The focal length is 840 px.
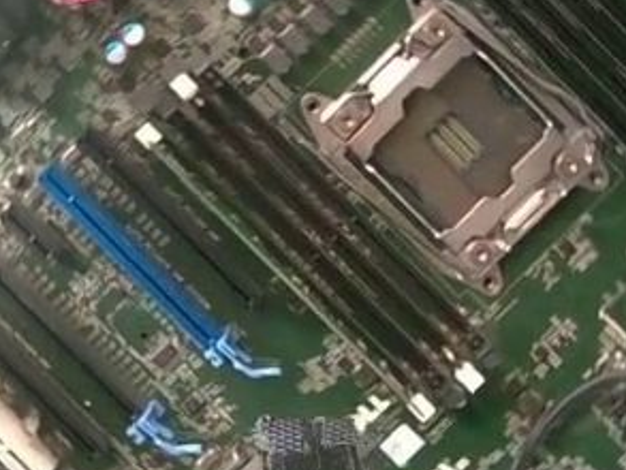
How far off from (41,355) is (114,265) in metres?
0.046

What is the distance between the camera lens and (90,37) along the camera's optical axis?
0.310 m

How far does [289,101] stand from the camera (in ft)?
1.035

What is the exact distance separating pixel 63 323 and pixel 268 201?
0.296 feet

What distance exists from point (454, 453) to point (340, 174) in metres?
0.116

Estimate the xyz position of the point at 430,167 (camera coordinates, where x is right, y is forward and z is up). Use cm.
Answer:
(4.4, 31.8, 2.6)

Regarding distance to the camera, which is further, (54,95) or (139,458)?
(139,458)

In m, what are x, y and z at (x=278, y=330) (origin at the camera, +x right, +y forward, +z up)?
(-0.014, 0.328, -0.036)

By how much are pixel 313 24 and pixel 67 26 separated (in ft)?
0.307

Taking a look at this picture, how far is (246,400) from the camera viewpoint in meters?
0.331

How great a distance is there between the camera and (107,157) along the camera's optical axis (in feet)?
1.005

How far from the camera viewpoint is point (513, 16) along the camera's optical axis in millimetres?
309

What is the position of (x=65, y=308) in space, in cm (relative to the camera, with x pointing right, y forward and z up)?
(-9.6, 32.5, -2.8)

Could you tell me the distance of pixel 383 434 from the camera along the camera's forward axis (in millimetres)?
335

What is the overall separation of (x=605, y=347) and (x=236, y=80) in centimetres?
17.3

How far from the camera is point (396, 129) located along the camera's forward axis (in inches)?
12.40

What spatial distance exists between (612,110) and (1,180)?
23.2cm

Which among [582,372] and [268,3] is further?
[582,372]

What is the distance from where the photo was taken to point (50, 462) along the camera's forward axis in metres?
0.324

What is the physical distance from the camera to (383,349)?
1.073 ft
